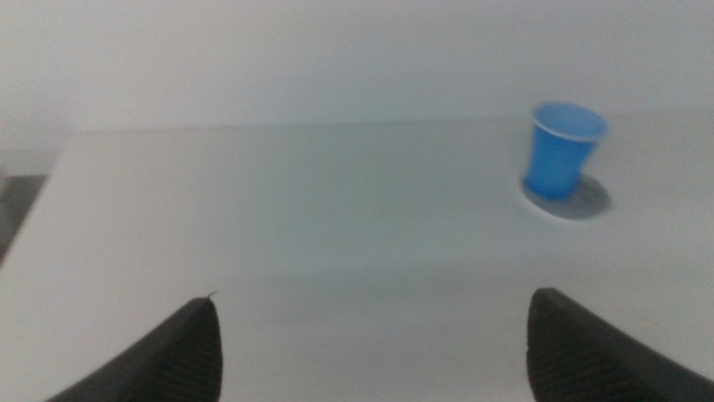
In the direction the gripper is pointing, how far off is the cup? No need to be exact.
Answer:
Approximately 38 centimeters.
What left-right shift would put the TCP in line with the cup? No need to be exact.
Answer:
20 centimeters right.
